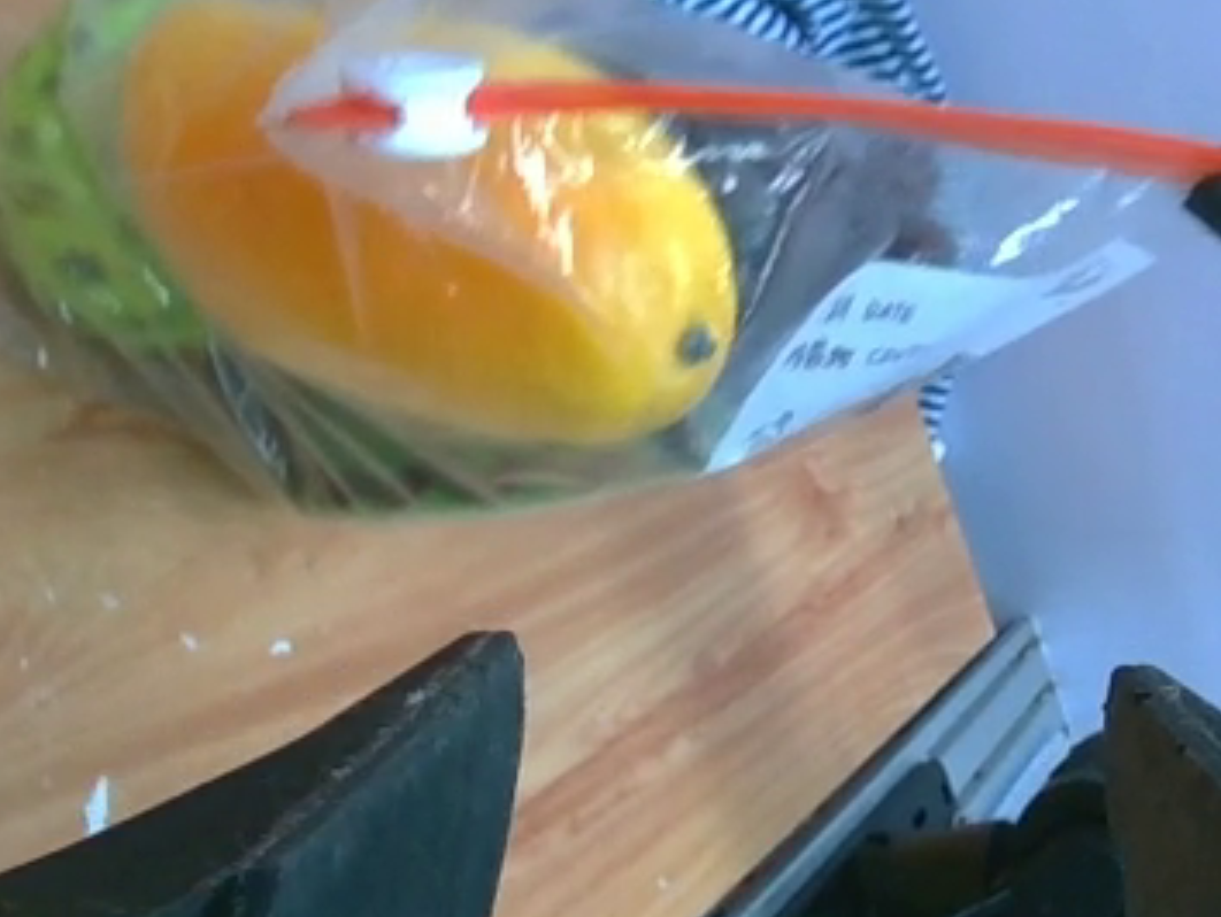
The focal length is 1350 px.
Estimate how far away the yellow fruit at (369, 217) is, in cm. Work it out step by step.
True size ≈ 11.4 cm
Edge pixels: (122, 138), (730, 332)
Size in pixels = √((730 - 122)² + (332 - 138)²) = 638 px
Depth = focal length × true size / size in pixels = 1350 × 11.4 / 638 = 24.1 cm
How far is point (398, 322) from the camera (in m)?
0.221
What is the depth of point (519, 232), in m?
0.208
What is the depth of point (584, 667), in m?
0.444
